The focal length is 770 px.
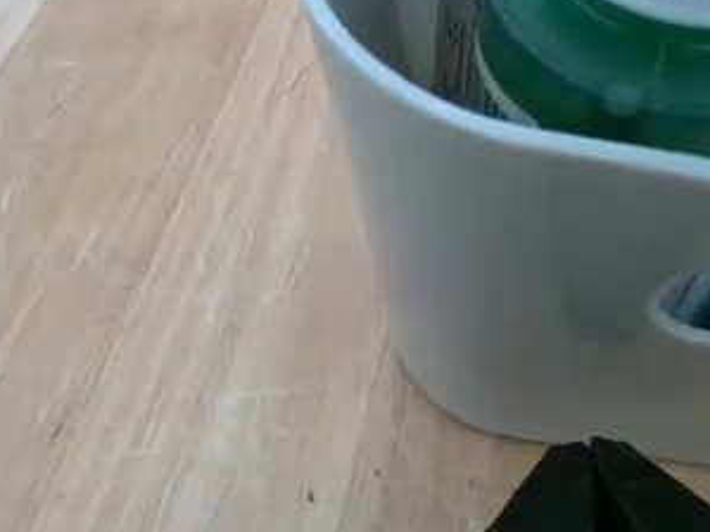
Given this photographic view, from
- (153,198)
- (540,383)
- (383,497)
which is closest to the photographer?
(540,383)

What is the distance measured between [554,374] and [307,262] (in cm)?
6.9

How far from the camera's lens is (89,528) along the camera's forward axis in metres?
0.133

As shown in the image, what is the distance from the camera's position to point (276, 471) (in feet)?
0.447

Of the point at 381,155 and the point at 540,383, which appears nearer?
the point at 381,155

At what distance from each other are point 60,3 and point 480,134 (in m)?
0.165

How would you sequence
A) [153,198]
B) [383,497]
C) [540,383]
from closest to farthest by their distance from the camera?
[540,383], [383,497], [153,198]

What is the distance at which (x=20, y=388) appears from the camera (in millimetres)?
148

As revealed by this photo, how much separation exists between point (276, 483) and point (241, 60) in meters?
0.102

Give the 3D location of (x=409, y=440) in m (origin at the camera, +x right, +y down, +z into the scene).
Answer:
(0.010, 0.031, 0.138)

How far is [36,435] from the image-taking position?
0.143 m

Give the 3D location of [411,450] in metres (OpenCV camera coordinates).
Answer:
(0.010, 0.033, 0.137)

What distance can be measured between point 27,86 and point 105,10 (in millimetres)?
28

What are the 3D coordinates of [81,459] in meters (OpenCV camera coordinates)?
(-0.045, 0.033, 0.140)

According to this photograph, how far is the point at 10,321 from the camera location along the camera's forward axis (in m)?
0.156

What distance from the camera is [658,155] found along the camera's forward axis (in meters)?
0.063

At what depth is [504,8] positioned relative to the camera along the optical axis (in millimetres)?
80

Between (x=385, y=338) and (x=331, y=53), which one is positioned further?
(x=385, y=338)

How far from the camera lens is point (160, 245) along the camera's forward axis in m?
0.163

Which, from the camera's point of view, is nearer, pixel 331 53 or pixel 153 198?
pixel 331 53

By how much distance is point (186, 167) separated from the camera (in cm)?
17.4

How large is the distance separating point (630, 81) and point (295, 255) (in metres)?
0.096

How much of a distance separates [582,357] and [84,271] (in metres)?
0.103
